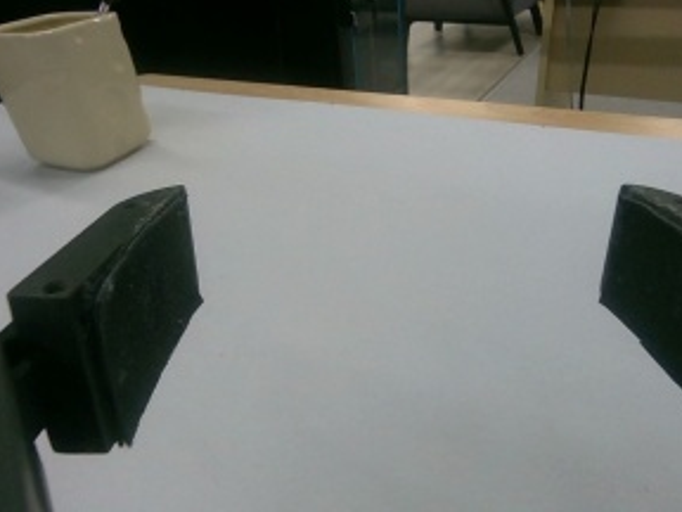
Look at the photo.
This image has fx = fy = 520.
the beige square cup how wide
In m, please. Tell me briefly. Something like 0.099 metres.
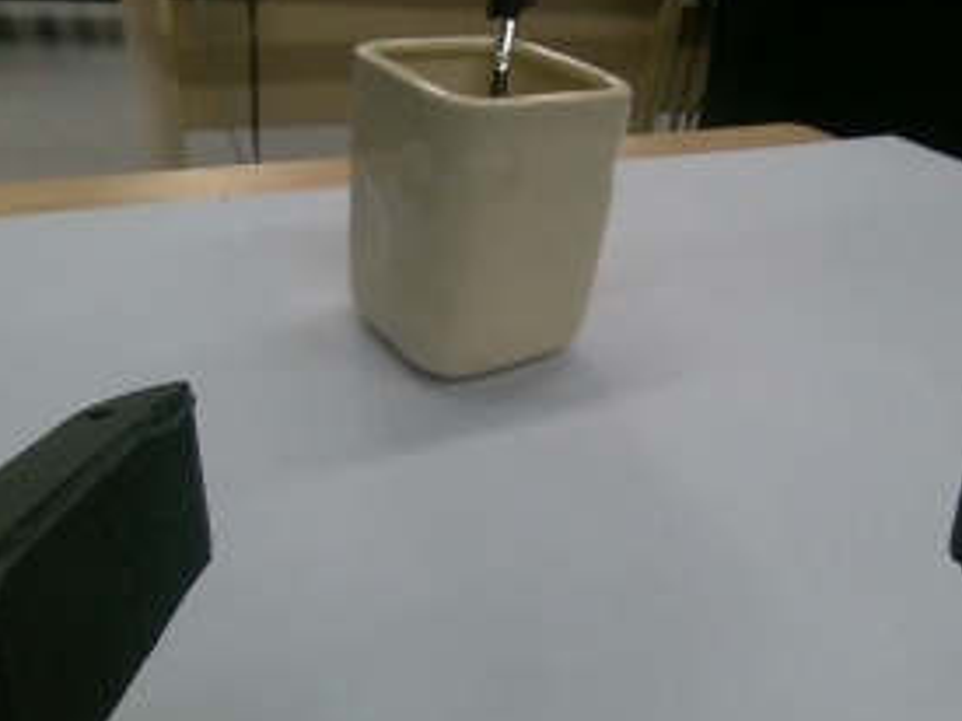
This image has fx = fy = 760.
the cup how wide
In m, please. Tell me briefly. Something like 0.096 metres.
